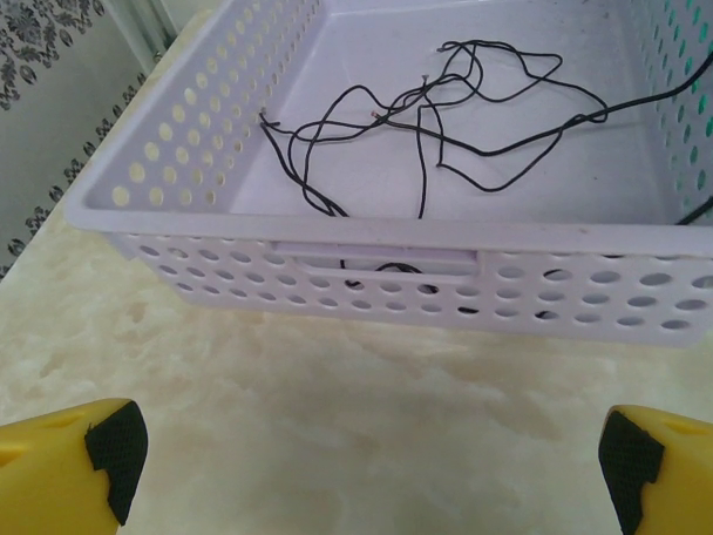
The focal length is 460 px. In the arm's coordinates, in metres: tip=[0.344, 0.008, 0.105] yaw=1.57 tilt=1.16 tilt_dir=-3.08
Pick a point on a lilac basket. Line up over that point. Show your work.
Lilac basket: at (211, 265)
Where the gripper would land: (408, 519)
Gap right in the picture ≈ -0.074 m
Gap up in the picture ≈ 0.087 m
Picture right, in the arm's axes = (cos(yaw), sin(yaw)) = (cos(1.57), sin(1.57)) = (0.001, 1.000)
Picture up, in the arm's axes = (-sin(yaw), cos(yaw)) = (-1.000, 0.001)
Move = gap right × picture right + gap up × picture up = -0.074 × (0.001, 1.000) + 0.087 × (-1.000, 0.001) = (-0.087, -0.074) m
New position = tip + move = (0.344, 0.008) + (-0.087, -0.074) = (0.257, -0.066) m
Distance to move = √((-0.087)² + (-0.074)²) = 0.114 m
Already lined up (within 0.02 m)? 0.114 ≥ 0.02, so no
